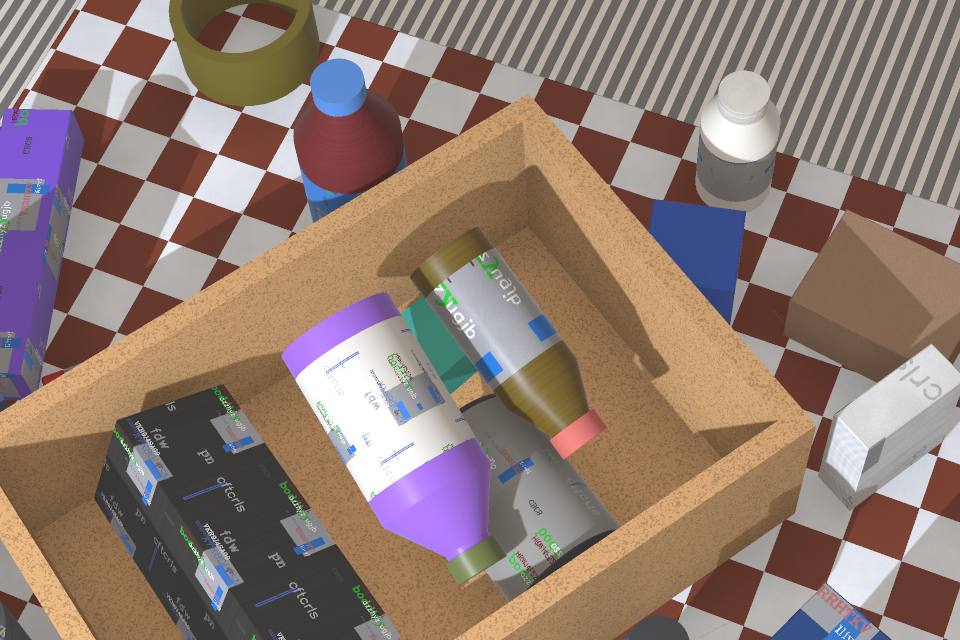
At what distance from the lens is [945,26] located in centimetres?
205.1

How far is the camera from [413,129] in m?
1.258

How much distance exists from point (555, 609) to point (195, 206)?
15.77 inches

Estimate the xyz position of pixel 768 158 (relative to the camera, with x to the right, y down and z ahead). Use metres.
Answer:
(0.174, -0.097, 1.172)

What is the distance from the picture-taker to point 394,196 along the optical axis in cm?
109.3

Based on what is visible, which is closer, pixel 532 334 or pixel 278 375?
pixel 532 334

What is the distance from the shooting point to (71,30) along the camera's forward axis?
4.295ft

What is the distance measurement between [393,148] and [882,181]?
971 millimetres

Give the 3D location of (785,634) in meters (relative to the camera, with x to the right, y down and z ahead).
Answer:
(0.140, 0.145, 0.895)

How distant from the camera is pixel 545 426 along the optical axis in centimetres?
106.2

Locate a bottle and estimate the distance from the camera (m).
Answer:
(737,143), 1.152 m

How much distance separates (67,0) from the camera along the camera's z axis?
83.67 inches

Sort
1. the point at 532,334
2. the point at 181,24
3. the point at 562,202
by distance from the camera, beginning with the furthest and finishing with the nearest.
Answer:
the point at 181,24, the point at 562,202, the point at 532,334

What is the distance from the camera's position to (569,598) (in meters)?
0.984

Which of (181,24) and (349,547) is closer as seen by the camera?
(349,547)

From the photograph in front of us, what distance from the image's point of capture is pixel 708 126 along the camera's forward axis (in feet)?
3.805

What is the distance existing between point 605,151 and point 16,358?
38.8cm

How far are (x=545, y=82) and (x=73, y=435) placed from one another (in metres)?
0.396
